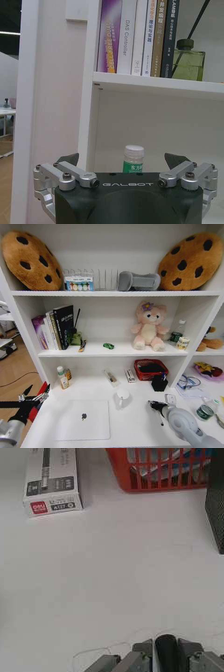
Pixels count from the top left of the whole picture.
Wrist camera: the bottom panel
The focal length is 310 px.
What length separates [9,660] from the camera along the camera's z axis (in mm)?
230

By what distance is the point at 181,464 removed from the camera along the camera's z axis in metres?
0.31

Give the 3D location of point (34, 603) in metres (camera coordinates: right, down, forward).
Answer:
(-0.063, 0.037, 0.262)

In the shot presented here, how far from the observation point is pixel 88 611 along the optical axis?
25.0cm

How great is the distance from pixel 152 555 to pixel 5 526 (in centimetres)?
15.8

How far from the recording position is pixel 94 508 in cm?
33.8

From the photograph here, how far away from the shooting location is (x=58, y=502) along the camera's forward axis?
33.2 cm

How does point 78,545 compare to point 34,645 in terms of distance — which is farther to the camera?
point 78,545

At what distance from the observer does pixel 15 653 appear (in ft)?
0.77

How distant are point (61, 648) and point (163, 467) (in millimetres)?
206

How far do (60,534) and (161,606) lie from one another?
0.429 feet

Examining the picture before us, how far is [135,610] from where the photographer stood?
244 mm

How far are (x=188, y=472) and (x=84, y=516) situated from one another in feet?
0.39

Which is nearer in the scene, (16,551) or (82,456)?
(16,551)

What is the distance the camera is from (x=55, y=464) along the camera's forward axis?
1.195ft

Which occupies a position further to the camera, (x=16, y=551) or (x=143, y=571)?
(x=16, y=551)

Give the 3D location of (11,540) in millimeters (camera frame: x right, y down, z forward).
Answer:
(-98, -19, 320)

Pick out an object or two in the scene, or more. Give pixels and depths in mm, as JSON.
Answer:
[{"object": "table", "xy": [100, 585], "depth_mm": 266}, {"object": "pen box", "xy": [53, 474], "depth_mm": 350}]
